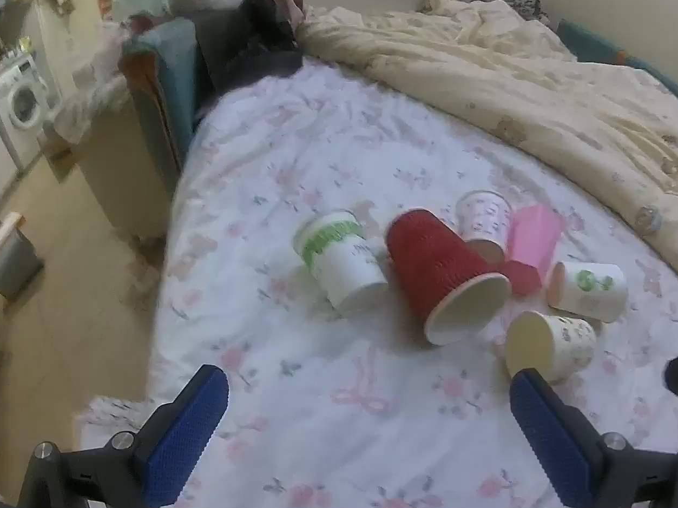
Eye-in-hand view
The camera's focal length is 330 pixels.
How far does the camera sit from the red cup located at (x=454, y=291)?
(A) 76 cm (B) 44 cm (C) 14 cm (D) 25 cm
(D) 25 cm
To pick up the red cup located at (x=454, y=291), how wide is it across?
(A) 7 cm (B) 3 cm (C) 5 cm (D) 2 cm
(A) 7 cm
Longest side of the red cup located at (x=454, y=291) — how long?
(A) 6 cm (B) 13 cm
(B) 13 cm
